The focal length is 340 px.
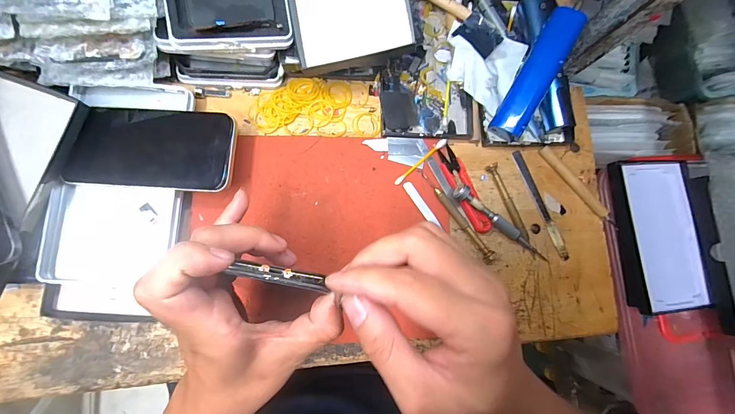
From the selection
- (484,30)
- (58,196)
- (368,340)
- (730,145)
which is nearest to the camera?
(368,340)

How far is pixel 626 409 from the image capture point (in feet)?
1.47

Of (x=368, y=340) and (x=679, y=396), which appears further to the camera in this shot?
(x=679, y=396)

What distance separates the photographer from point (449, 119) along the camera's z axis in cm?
37.4

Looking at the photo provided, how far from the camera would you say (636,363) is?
0.39 metres

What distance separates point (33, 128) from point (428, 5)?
15.90 inches

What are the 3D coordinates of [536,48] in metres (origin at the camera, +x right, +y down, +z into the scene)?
(0.169, -0.159, 0.344)

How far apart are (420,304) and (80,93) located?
14.24 inches

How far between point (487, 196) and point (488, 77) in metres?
0.13

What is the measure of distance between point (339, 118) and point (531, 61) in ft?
0.67

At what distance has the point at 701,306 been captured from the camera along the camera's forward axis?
385 millimetres

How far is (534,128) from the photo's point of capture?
15.30 inches

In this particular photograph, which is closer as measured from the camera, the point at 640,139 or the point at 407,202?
the point at 407,202

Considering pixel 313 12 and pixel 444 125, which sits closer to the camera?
pixel 313 12

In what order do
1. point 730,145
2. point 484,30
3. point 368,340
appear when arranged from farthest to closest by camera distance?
point 730,145 > point 484,30 > point 368,340

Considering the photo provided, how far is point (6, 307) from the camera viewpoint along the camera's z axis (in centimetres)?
30.1

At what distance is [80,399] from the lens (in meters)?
0.88

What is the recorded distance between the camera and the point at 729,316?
1.174 ft

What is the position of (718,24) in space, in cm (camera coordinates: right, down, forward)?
(53.2, -27.7, 52.1)

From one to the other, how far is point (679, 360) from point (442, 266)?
1.386 ft

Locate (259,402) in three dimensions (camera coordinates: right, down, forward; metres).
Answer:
(-0.071, 0.127, 0.224)

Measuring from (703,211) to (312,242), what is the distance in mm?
439

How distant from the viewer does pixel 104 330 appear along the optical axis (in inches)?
12.19
